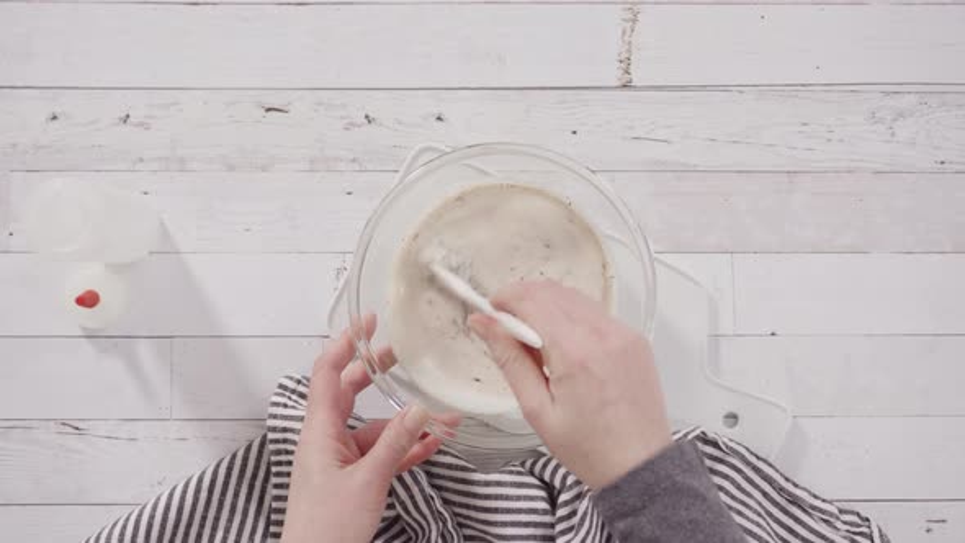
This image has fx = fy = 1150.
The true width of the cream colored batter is 18.9 cm.
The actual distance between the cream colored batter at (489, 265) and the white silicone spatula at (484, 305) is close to 7.7 cm.
